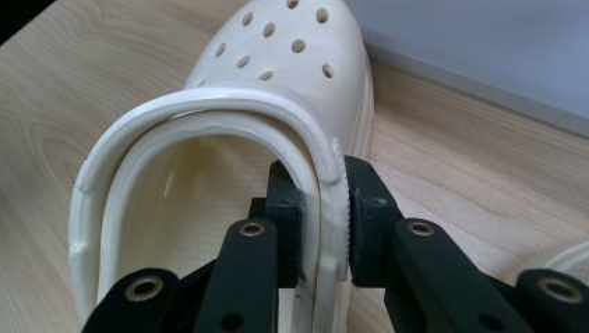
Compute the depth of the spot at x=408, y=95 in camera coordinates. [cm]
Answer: around 18.7 centimetres
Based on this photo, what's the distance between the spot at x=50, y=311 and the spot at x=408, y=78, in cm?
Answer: around 25.8 centimetres
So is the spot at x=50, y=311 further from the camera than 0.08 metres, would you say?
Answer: yep
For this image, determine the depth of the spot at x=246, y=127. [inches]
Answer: around 3.2 inches
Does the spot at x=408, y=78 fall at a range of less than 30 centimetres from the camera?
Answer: yep
